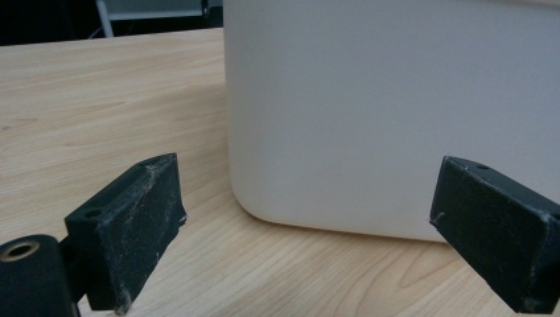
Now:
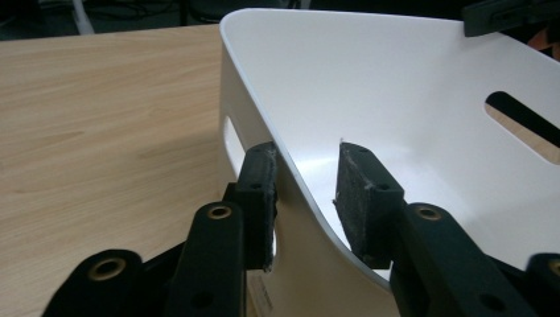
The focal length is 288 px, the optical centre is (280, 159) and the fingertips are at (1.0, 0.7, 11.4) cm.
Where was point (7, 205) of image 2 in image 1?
[57, 154]
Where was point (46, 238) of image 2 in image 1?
[93, 179]
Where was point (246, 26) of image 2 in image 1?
out of view
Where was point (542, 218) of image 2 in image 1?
out of view
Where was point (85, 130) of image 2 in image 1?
[126, 100]
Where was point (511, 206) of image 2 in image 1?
out of view
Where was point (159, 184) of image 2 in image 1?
[197, 139]
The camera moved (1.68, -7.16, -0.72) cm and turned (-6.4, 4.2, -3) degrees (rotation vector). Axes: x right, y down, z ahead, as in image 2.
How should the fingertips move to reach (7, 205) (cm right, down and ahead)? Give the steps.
In image 1: (57, 154)
Lens distortion: small
Without the rotation = (57, 154) rotated by (6.4, -4.2, 3) degrees = (20, 107)
Shift in y = 107 - 205 = -98 px
Pixels from centre = 107 - 159 = -52 px
Depth = (focal length · move down - pixels from centre · move ahead) / shift = (288 · (-7.16) - (-52) · (-0.72)) / (-98) = (-2062.08 - 37.44) / (-98) = -2099.52 / (-98) = 21.4 cm
Right of the camera ≈ -20.5 cm
Down from the camera ≈ 3.5 cm
From the fingertips = (right, down, depth) - fingertips = (-20.5, 3.5, 21.4) - (1.0, 0.7, 11.4) = (-21.5, 2.8, 10.0) cm
If I closed now, would that point be between the fingertips? no
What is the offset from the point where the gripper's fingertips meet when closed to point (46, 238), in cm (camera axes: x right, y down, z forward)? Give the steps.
In image 1: (93, 179)
Lens distortion: small
Without the rotation = (93, 179) rotated by (6.4, -4.2, 3) degrees = (61, 136)
Shift in y = 136 - 238 = -102 px
Pixels from centre = 136 - 159 = -23 px
Depth = (focal length · move down - pixels from centre · move ahead) / shift = (288 · (-7.16) - (-23) · (-0.72)) / (-102) = (-2062.08 - 16.56) / (-102) = -2078.64 / (-102) = 20.4 cm
Right of the camera ≈ -16.7 cm
Down from the camera ≈ 5.7 cm
From the fingertips = (right, down, depth) - fingertips = (-16.7, 5.7, 20.4) - (1.0, 0.7, 11.4) = (-17.7, 5.0, 9.0) cm
If I closed now, would that point be between the fingertips? no
